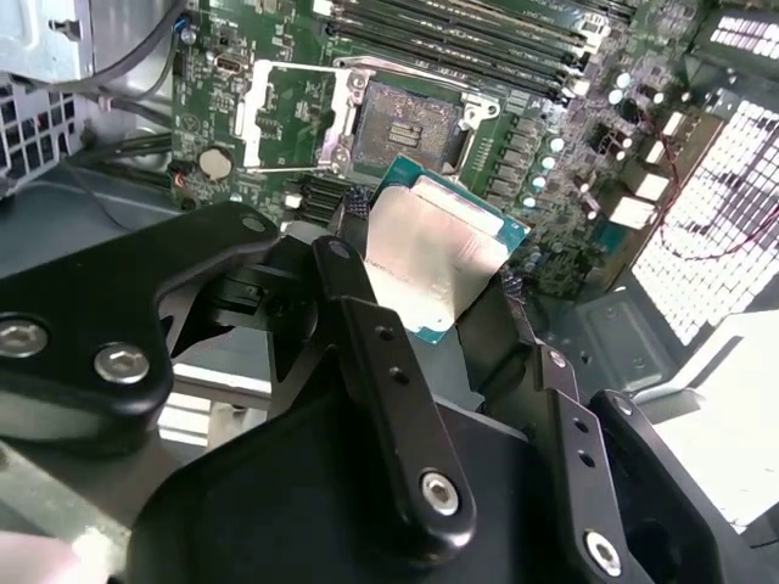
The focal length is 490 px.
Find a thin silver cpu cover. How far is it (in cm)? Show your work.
Pixel: (436, 246)
Endpoints: (371, 211), (483, 289)
Size in the image = sqrt((483 - 371)^2 + (289 - 211)^2) = 136 px
Real size: about 4.3 cm
Distance from the camera = focal length * real size / size in the image = 490 * 4.3 / 136 = 15.5 cm
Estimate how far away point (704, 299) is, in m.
0.247
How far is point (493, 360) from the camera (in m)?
0.133
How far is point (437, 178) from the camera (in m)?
0.137
